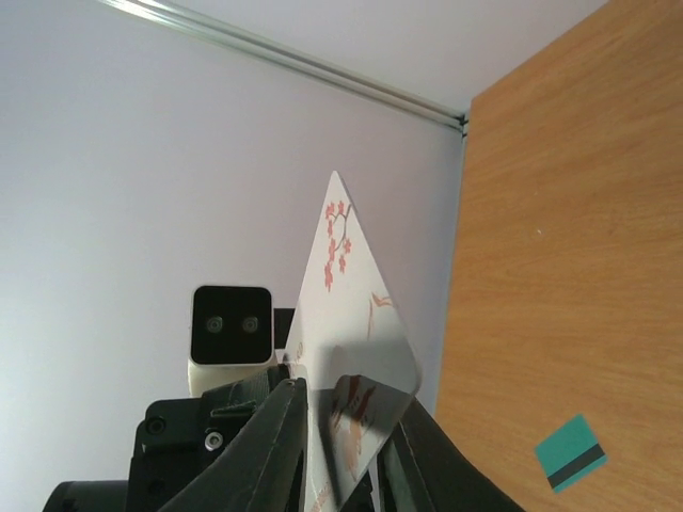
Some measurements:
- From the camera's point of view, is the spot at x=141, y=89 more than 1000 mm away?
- No.
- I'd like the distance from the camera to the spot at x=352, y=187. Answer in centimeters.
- ~79.7 cm.
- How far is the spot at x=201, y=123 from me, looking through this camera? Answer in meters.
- ~0.710 m.
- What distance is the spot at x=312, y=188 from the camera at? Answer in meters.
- ~0.767 m.
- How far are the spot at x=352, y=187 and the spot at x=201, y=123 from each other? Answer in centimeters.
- ~29.0 cm.
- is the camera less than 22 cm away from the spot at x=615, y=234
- No.
